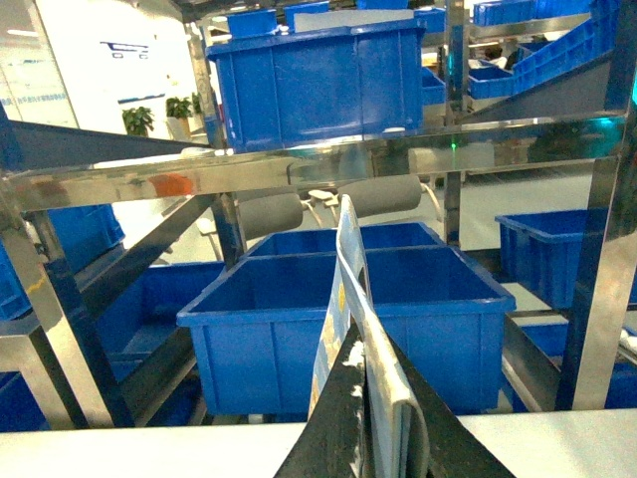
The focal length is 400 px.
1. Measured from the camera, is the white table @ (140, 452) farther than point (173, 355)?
no
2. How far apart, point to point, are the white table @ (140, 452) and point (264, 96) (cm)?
54.2 centimeters
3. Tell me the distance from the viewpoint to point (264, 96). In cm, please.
65.2 centimeters
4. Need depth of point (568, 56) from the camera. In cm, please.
73.5 centimeters
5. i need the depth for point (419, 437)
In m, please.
0.065 meters
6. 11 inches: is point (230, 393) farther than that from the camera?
yes
